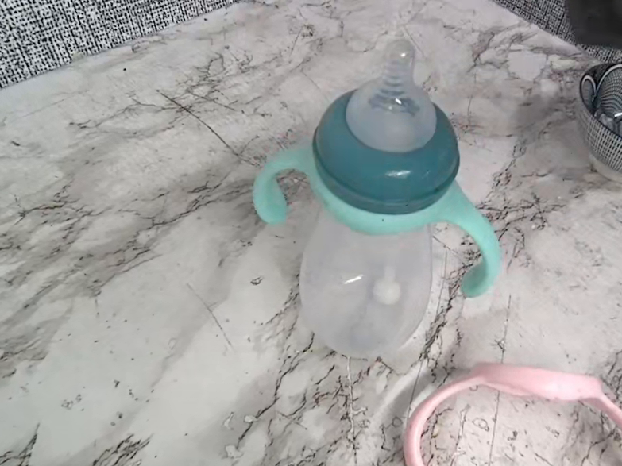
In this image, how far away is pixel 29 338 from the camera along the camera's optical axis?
319 mm

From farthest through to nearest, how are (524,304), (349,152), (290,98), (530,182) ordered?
(290,98) → (530,182) → (524,304) → (349,152)

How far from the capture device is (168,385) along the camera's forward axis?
0.994ft

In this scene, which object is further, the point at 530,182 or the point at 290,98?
the point at 290,98

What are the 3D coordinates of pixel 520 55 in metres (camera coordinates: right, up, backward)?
(0.218, 0.171, -0.530)

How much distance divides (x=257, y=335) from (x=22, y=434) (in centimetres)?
12.6

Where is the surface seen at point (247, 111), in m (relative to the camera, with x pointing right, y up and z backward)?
(-0.049, 0.093, -0.453)

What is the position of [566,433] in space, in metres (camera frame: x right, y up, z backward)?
(0.149, -0.109, -0.289)

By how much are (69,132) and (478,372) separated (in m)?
0.34

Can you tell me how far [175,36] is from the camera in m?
0.51

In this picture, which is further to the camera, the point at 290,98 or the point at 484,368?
the point at 290,98

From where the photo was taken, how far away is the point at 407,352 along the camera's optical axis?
31.9cm

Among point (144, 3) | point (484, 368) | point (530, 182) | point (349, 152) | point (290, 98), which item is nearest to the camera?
point (349, 152)

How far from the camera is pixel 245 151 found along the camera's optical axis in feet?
1.38

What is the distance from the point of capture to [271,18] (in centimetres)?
54.3

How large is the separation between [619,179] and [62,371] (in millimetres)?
420

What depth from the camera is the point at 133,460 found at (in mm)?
278

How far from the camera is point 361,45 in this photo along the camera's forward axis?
524 mm

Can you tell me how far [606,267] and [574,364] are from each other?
0.09m

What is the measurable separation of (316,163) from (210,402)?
0.14m

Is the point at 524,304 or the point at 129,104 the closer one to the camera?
the point at 524,304

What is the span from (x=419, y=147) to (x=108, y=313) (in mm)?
213

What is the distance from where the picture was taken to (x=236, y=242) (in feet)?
1.20
